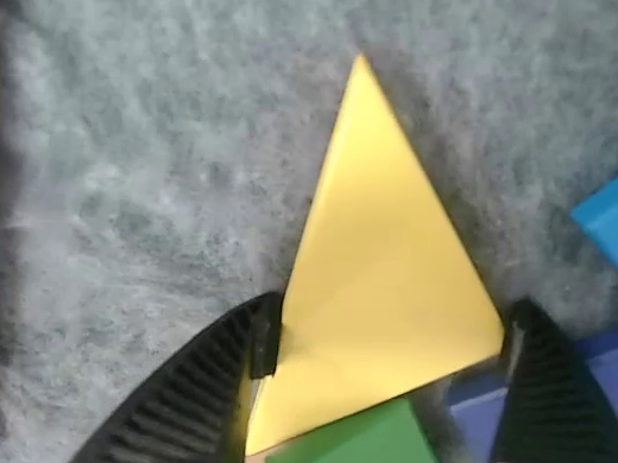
Q: How much distance separates the camera from the yellow triangle at 382,277 in millimetres? A rough figure will do.
A: 105 mm.
Q: Kindly provide the distance between the yellow triangle at 382,277 and the spot at pixel 401,215. [millimetres] A rough figure will do.
A: 14 mm.
Q: Judging from the image, how far is the spot at pixel 456,445 from the spot at pixel 355,75 in millimetres? A rough figure will do.
A: 98 mm.
Q: Say the depth of the spot at pixel 401,215. [millimetres] A rough figure will do.
A: 98 mm.
Q: How far back from the lens is the spot at pixel 573,451 in millimetres? A rough figure will do.
A: 80 mm.
Q: How far would I have to move to get from the spot at pixel 86,185 to the spot at pixel 50,422 in a straight line in millimetres? A rough figure will do.
A: 71 mm.
Q: Of the spot at pixel 50,422 and the spot at pixel 485,18, which is a longer way from the camera?
A: The spot at pixel 50,422.
Q: Let me know the depth of the spot at pixel 456,445. [millimetres] A rough figure will do.
A: 137 mm.
